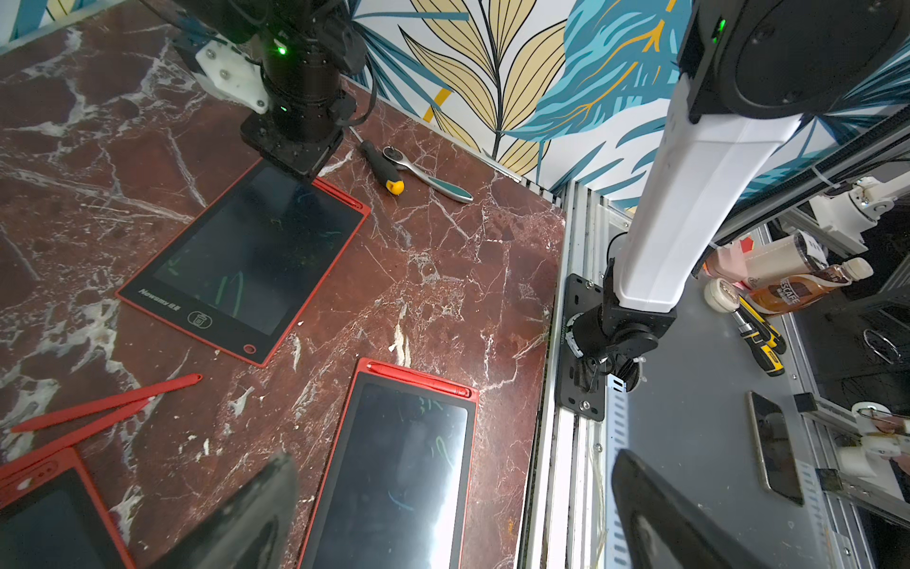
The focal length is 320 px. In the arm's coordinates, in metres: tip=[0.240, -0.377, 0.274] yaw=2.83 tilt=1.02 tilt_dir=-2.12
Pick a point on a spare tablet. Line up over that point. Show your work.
Spare tablet: at (418, 377)
Going straight down, the gripper lands at: (357, 471)
Offset right in the picture: about 0.054 m
Offset up in the picture: about 0.087 m
Picture right, in the arm's axes = (cos(yaw), sin(yaw)) = (cos(2.83), sin(2.83)) = (-0.952, 0.307)
Picture up, in the arm's axes = (-sin(yaw), cos(yaw)) = (-0.307, -0.952)
Move = offset right * picture right + offset up * picture up = 0.054 * (-0.952, 0.307) + 0.087 * (-0.307, -0.952) = (-0.078, -0.066) m
Target = tip + move = (0.240, -0.377) + (-0.078, -0.066) = (0.162, -0.443) m
Distance to move = sqrt((-0.078)^2 + (-0.066)^2) = 0.102 m
Lined up before the move (within 0.02 m)? 0.102 >= 0.02, so no
